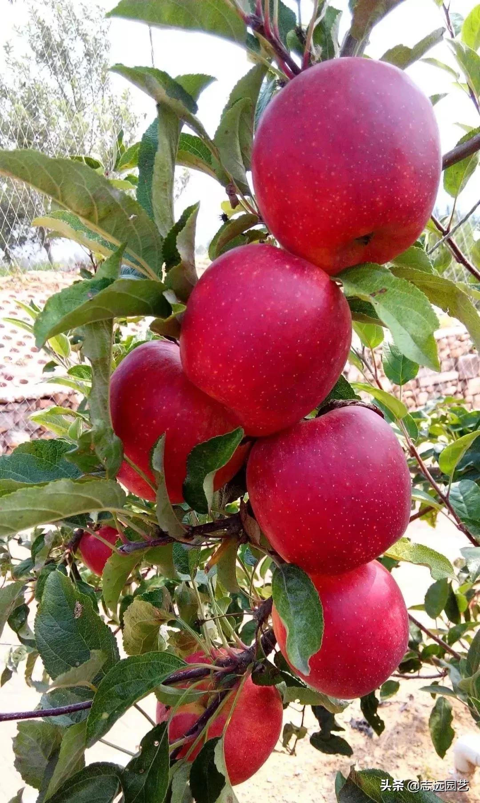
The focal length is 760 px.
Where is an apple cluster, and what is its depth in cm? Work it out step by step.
Location: (293, 361)
Edge pixels: (242, 777), (326, 63)
Size in pixels = √((326 - 242)² + (777 - 63)²) = 719 px
Actual size ≈ 31.5 cm
Distance = focal length · actual size / size in pixels = 760 · 31.5 / 719 = 33.3 cm
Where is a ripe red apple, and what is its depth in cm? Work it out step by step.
Location: (347, 164)
Edge pixels: (327, 271), (366, 59)
Size in pixels = √((366 - 327)² + (271 - 59)²) = 216 px
Actual size ≈ 8.8 cm
Distance = focal length · actual size / size in pixels = 760 · 8.8 / 216 = 31.0 cm
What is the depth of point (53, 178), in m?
0.313
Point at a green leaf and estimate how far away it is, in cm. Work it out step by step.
Location: (101, 394)
Edge pixels: (96, 323), (109, 478)
Size in pixels = √((109 - 96)² + (478 - 323)²) = 156 px
Actual size ≈ 6.7 cm
Distance = focal length · actual size / size in pixels = 760 · 6.7 / 156 = 32.6 cm
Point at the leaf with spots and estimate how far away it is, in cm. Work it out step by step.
Location: (298, 613)
Edge pixels: (288, 564), (309, 674)
Size in pixels = √((309 - 288)² + (674 - 564)²) = 112 px
Actual size ≈ 5.0 cm
Distance = focal length · actual size / size in pixels = 760 · 5.0 / 112 = 33.9 cm
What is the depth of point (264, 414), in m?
0.340
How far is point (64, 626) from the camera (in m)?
0.431
